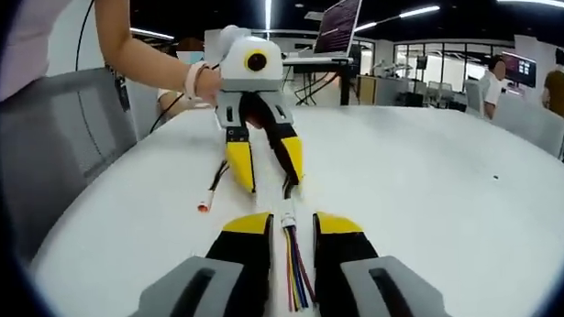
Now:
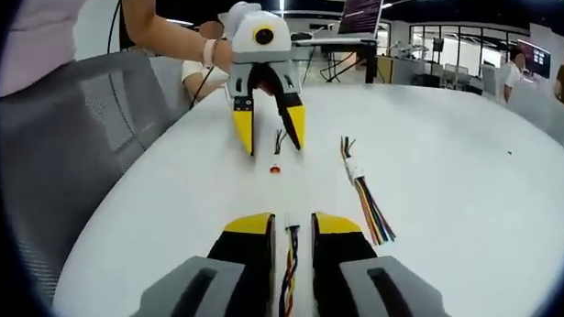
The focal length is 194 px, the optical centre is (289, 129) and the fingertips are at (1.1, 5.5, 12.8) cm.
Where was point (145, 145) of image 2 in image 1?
[114, 158]
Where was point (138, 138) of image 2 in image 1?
[104, 155]
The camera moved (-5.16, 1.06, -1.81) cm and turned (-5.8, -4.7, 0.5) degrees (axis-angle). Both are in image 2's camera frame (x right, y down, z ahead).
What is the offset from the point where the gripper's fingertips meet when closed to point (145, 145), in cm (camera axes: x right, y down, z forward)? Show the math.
Same point in image 1: (114, 158)
Lens distortion: too large to triangulate
Estimated depth ≈ 23.9 cm
Right of the camera ≈ -22.4 cm
Down from the camera ≈ 2.4 cm
Offset = (right, down, depth) − fingertips = (-22.4, 2.4, 23.9) − (1.1, 5.5, 12.8) = (-23.5, -3.1, 11.1) cm
Between the fingers? no
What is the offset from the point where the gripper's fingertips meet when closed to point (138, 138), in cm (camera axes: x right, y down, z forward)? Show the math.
Same point in image 1: (104, 155)
Lens distortion: too large to triangulate
Estimated depth ≈ 22.8 cm
Right of the camera ≈ -23.1 cm
Down from the camera ≈ 1.4 cm
Offset = (right, down, depth) − fingertips = (-23.1, 1.4, 22.8) − (1.1, 5.5, 12.8) = (-24.2, -4.1, 10.0) cm
Between the fingers? no
